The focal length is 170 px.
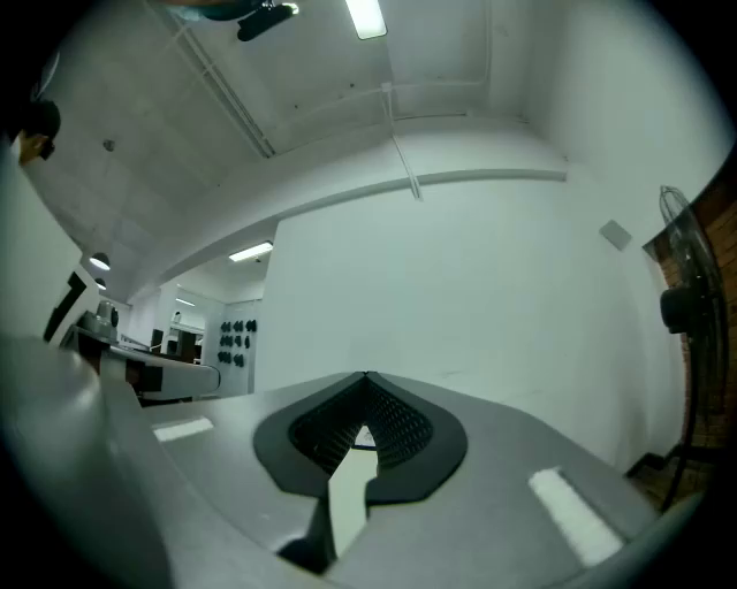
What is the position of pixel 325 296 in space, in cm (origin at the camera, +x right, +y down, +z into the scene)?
(-21.9, 3.3, 85.8)

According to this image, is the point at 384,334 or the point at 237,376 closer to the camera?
the point at 384,334

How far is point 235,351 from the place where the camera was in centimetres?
306.0

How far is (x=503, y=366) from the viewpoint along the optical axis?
1.786 ft

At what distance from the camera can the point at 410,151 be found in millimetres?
1058

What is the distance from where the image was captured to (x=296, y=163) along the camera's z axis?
1447 mm

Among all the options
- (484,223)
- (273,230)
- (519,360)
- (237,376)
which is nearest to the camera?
(519,360)

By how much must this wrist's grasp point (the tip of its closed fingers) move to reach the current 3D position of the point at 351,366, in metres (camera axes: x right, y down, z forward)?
(-0.066, 0.275, 0.598)

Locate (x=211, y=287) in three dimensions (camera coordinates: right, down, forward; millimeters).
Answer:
(-4027, -66, 3558)

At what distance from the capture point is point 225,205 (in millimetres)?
1661

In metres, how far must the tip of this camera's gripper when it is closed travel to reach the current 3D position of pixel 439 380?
0.64

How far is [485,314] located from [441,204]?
2.096 feet

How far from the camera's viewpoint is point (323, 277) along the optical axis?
2.964 feet

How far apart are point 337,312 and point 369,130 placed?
1.76 m

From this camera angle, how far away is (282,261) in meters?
1.03

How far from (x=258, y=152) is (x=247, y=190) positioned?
0.57 metres

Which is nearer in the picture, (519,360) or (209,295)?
(519,360)

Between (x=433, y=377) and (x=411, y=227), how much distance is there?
2.371 feet

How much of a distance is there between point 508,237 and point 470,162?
59.0 centimetres

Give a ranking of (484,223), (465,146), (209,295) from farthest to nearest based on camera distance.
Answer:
(209,295), (465,146), (484,223)

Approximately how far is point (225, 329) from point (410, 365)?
4.58m

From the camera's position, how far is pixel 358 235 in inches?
37.16

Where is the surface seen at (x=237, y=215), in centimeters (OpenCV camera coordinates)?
(-130.4, -73.7, 141.6)

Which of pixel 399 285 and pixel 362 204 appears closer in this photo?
pixel 399 285

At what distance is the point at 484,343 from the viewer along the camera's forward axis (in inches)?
23.55

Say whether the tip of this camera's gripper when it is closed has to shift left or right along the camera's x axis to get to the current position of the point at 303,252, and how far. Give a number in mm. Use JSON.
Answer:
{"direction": "left", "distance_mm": 391}

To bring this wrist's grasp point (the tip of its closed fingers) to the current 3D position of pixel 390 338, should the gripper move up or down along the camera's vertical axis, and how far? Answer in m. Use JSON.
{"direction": "down", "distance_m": 0.152}
